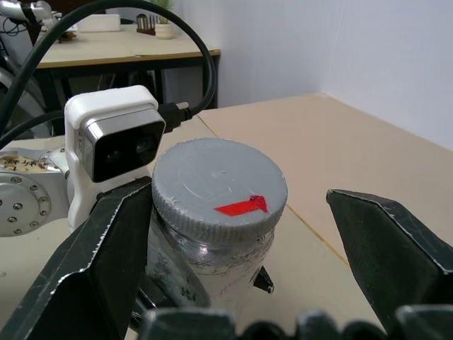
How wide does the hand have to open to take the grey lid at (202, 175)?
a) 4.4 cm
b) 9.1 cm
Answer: a)
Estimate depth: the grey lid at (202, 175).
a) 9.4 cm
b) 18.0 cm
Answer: a)
